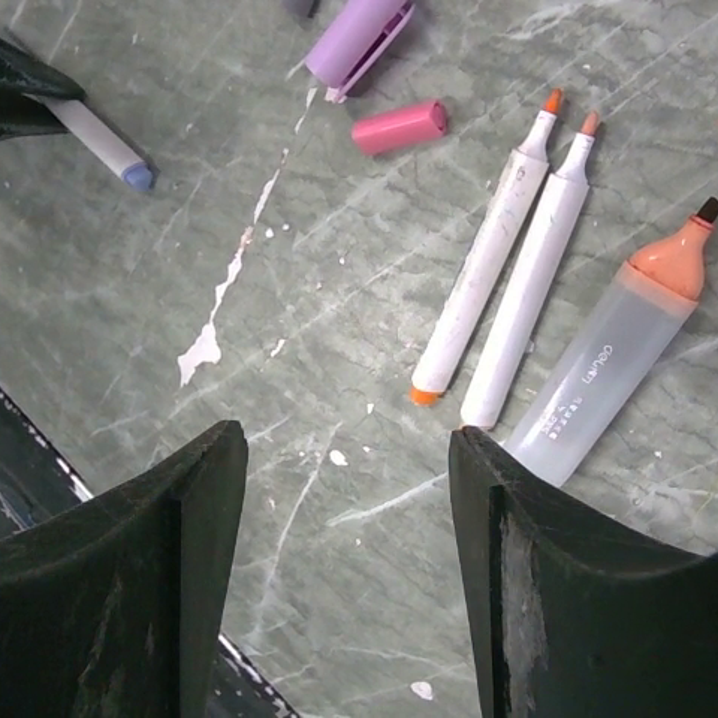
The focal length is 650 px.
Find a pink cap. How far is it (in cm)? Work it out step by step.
Pixel: (410, 126)
Edge pixels: (354, 140), (445, 116)
Apparent size = √((445 − 354)² + (140 − 116)²) = 94 px
True size ≈ 3.2 cm
Distance from the camera = focal length × true size ÷ apparent size = 650 × 3.2 ÷ 94 = 22.1 cm
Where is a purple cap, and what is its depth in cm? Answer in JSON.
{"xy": [367, 30], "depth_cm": 20.4}
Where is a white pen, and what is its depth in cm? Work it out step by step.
Pixel: (530, 163)
Edge pixels: (418, 404), (561, 91)
Apparent size = √((561 − 418)² + (404 − 91)²) = 344 px
True size ≈ 11.2 cm
Distance from the camera = focal length × true size ÷ apparent size = 650 × 11.2 ÷ 344 = 21.2 cm
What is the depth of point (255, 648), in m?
0.325
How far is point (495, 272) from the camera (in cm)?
21.3
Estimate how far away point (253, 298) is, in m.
0.275
